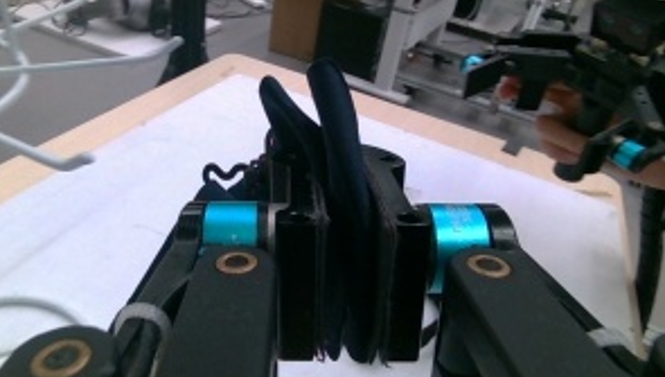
Does the spot at column 222, row 163 appear closer to the camera than the spot at column 436, row 16 in this picture? Return a boolean. Answer: true
Distance between the spot at column 50, row 213 and the spot at column 170, row 199 please Answer: Somewhere around 10.1 cm.
what is distance of the spot at column 294, row 12 to the camera Answer: About 230.5 cm from the camera.
Let me know the depth of the spot at column 648, row 308. Answer: Looks like 45.1 cm.
What depth would a depth sensor at the camera report for the spot at column 170, row 199? Answer: The spot at column 170, row 199 sits about 44.2 cm away.
Tell me how far into the scene the spot at column 134, row 179 sits, measured from the camera. Answer: 45.3 cm.
How far is the spot at column 50, row 213 from me, looking through this camera? Answer: 39.8 cm, roughly.
